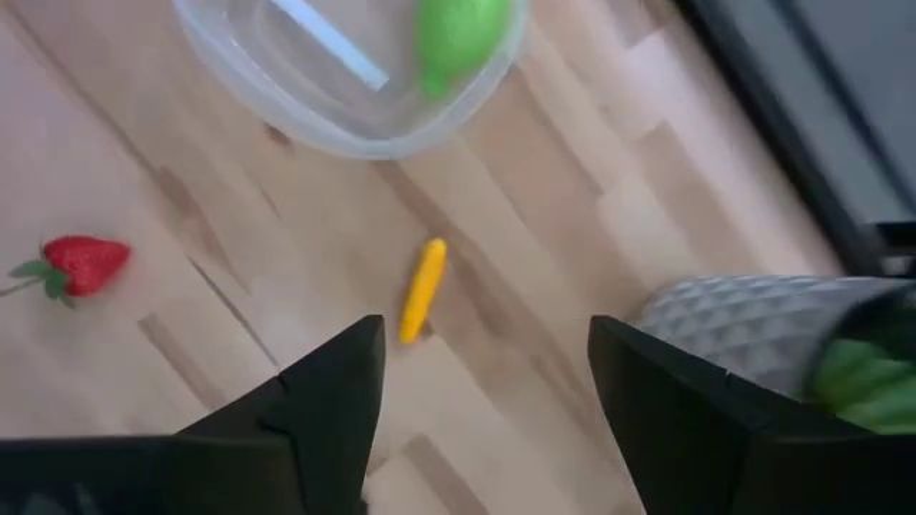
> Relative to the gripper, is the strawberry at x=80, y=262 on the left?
Yes
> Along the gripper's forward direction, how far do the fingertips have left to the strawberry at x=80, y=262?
0.123 meters
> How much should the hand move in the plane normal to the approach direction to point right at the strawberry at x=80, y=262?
Left 0.202 meters; down 0.030 meters
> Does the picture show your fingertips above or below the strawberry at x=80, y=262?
Below
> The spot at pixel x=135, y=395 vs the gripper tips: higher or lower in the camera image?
Lower
